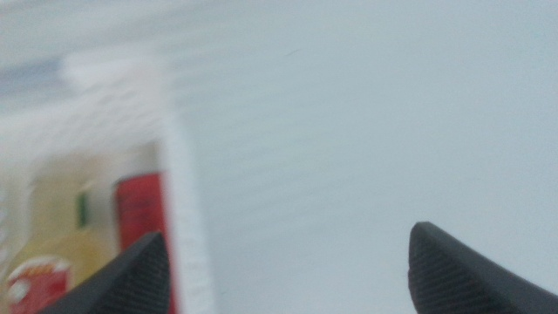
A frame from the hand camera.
depth of the surface at (509, 283)	83 mm
the surface at (379, 276) camera range	334 mm
point-to-point distance the surface at (379, 276)–the surface at (517, 259)	116 mm
the surface at (272, 270) distance from lens	338 mm
